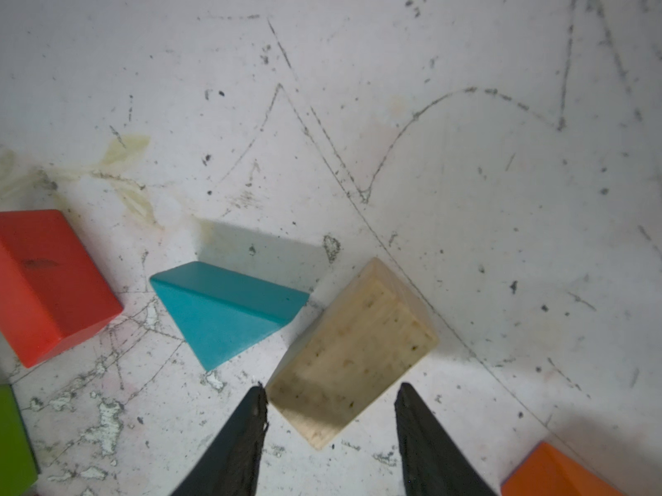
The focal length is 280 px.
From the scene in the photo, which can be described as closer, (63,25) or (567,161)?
(567,161)

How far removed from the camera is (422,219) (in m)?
0.11

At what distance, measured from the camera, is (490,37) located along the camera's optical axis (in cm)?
9.8

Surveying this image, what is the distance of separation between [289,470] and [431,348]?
0.11 meters

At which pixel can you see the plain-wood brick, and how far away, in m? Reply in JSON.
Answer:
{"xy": [353, 350], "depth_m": 0.094}

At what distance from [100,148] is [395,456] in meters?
0.20

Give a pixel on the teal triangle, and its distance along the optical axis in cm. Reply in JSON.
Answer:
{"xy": [226, 313], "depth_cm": 9.9}

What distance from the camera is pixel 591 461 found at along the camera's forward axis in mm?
115

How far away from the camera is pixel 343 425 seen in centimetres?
9.9

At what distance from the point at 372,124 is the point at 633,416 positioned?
0.15 metres

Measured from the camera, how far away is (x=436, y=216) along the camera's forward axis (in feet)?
0.36

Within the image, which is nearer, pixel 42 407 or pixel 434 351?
pixel 434 351

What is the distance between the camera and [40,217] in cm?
13.1

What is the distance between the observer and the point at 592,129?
0.319 feet

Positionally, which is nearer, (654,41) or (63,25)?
(654,41)

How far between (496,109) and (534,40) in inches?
0.90

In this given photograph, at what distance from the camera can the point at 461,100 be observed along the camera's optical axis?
0.336 ft

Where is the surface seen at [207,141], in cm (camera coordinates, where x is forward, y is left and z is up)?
(12.2, 5.5, 4.4)

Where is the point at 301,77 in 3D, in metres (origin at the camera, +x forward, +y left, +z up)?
(0.111, 0.012, 0.064)
